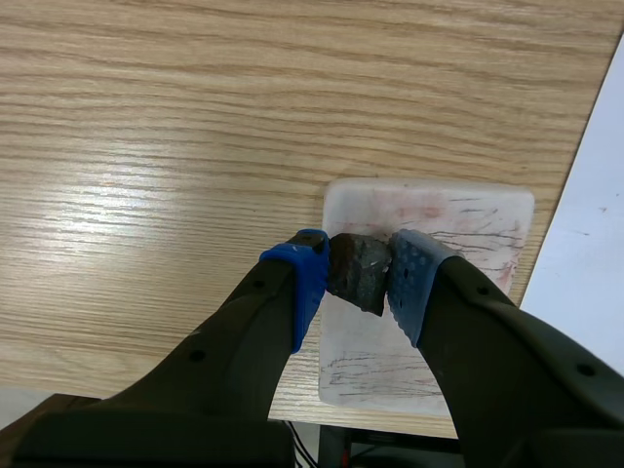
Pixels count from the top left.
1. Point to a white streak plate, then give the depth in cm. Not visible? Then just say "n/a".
(468, 219), 11 cm
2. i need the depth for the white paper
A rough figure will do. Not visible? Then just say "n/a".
12 cm
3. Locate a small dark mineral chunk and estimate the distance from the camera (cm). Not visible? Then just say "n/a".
(356, 273), 14 cm
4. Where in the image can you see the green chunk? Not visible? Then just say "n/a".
n/a
